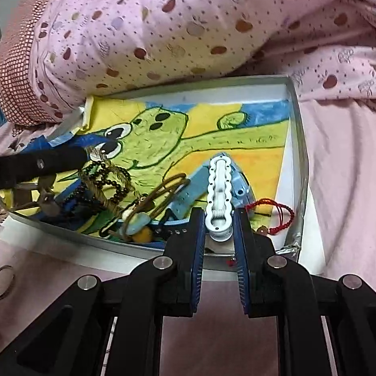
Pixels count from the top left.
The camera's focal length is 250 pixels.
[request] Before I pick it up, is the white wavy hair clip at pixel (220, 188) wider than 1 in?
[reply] Nope
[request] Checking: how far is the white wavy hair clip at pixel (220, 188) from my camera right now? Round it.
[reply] 5 in
